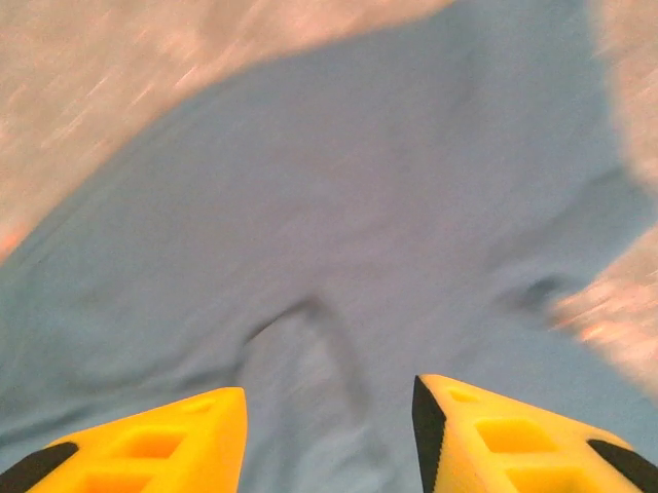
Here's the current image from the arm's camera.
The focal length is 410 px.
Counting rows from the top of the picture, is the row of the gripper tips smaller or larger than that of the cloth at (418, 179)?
larger
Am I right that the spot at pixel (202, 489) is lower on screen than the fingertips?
yes
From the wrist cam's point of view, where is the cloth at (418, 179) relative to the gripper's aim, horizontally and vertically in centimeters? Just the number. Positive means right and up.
[4.8, 0.9]
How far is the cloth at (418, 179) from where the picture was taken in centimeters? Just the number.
22.1
